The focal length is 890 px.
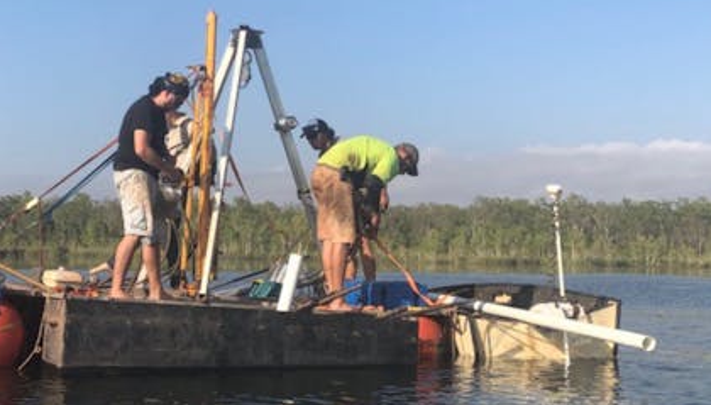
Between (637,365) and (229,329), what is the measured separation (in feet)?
24.5

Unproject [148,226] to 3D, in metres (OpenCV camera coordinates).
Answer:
(-2.58, 0.29, 10.90)

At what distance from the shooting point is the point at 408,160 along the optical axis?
13.7m

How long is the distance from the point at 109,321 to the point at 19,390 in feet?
4.46

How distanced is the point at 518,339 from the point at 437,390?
3509mm

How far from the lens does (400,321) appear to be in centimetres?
1318

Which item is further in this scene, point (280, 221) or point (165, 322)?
point (280, 221)

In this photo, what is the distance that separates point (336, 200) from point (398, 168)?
1.26 metres

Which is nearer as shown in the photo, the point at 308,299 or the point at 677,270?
the point at 308,299

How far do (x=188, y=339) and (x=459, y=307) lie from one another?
15.0 feet

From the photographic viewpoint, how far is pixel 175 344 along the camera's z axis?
11.2m

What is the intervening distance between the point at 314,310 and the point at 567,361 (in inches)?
179

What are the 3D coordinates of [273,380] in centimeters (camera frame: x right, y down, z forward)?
(-109, 238, 1175)

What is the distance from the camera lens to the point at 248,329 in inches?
460

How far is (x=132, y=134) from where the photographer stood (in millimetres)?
10953

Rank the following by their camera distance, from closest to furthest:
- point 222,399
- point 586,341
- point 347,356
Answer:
point 222,399 → point 347,356 → point 586,341

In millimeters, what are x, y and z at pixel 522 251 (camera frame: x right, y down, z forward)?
(13683, 4141, 75555)

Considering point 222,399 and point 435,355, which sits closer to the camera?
point 222,399

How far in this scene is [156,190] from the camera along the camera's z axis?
37.5 ft

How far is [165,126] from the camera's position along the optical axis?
11454mm

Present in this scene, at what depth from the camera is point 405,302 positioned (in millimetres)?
14881

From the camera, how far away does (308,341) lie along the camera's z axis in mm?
12272

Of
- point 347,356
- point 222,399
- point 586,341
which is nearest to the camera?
point 222,399
